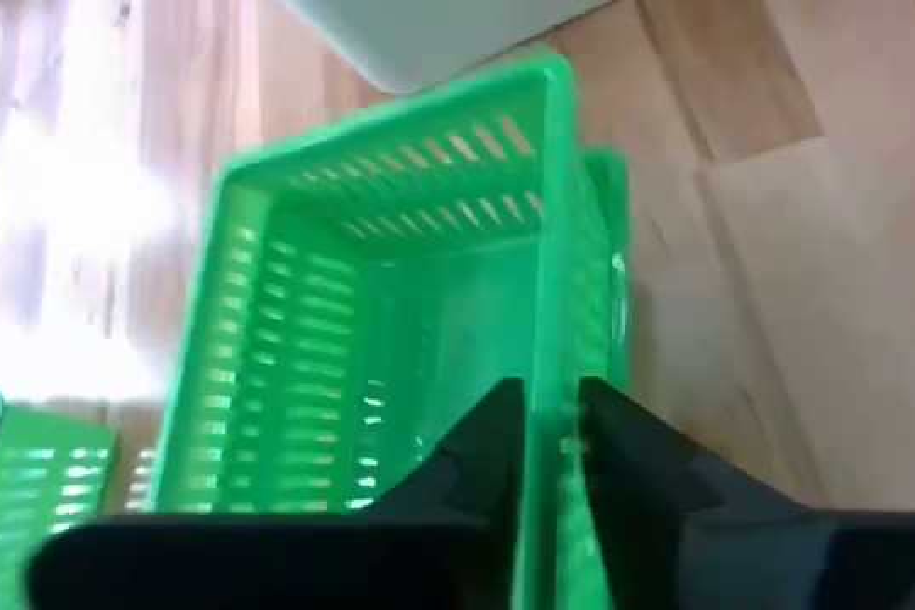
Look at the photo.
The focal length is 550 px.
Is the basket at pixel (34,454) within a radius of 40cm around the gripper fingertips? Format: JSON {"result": true}
